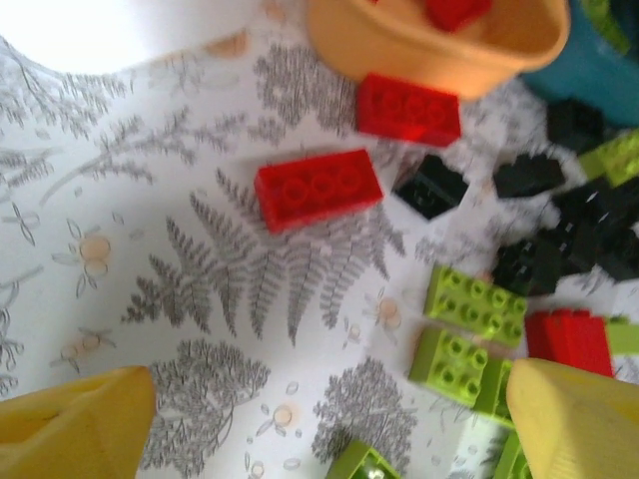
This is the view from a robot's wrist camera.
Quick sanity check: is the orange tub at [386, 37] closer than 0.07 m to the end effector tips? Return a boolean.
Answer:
false
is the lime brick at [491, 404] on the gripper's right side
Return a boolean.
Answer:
true
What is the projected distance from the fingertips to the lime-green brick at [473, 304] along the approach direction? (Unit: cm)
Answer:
About 12.2 cm, forward only.
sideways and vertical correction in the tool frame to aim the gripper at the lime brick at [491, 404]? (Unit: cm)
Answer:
The alignment correction needed for the lime brick at [491, 404] in gripper coordinates is 8.8 cm to the right and 9.7 cm down.
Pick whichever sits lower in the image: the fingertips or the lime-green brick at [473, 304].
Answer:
The fingertips are lower in the image.
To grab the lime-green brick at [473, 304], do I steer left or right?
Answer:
Right, that's it.
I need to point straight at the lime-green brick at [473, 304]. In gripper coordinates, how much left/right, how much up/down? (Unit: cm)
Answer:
The alignment correction needed for the lime-green brick at [473, 304] in the end effector's frame is 8.8 cm to the right and 6.4 cm down.
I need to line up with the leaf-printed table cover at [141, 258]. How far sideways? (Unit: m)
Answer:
For the leaf-printed table cover at [141, 258]: 0.091 m to the left.
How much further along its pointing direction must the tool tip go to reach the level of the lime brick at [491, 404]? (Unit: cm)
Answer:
7.8 cm or so.
